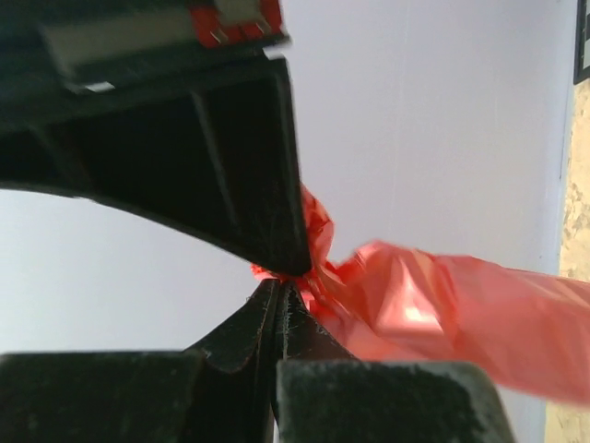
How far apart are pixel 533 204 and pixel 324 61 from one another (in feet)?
1.298

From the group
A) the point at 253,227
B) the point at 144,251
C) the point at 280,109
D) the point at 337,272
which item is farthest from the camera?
the point at 144,251

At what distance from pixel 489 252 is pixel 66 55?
601 millimetres

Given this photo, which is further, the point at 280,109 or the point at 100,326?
the point at 100,326

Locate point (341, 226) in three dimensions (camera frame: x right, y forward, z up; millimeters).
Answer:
(64, 565, -3)

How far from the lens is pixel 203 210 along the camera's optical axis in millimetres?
114

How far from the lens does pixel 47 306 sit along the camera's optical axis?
54.5 centimetres

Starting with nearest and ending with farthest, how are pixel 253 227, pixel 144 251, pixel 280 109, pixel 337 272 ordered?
pixel 280 109 → pixel 253 227 → pixel 337 272 → pixel 144 251

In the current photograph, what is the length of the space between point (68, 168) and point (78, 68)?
0.030m

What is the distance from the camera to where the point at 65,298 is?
54.4 centimetres

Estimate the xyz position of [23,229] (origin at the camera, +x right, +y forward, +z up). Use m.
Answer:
(-0.420, 0.537, -0.007)

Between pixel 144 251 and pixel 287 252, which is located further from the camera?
pixel 144 251

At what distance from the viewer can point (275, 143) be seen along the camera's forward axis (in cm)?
10.7

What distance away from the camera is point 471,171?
0.558 metres

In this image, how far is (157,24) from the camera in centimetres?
7.2

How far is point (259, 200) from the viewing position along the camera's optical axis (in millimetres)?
118

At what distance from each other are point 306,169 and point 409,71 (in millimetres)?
222

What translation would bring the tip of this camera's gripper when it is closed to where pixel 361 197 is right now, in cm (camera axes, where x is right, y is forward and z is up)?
(10.3, 41.5, 6.6)

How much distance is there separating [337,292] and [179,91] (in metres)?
0.100

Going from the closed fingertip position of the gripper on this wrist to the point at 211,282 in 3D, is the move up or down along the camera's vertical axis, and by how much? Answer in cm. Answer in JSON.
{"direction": "down", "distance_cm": 6.4}

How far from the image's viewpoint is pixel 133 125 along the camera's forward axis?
0.095 m

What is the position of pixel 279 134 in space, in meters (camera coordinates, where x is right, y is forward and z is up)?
(-0.006, 0.105, 0.026)

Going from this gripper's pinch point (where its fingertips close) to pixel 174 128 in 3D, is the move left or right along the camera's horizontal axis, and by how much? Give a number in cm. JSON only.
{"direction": "left", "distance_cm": 2.7}

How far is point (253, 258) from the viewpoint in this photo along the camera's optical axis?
0.130m

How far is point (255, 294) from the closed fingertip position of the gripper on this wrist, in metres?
0.029

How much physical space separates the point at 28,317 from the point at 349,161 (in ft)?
1.808

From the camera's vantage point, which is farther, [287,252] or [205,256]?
[205,256]
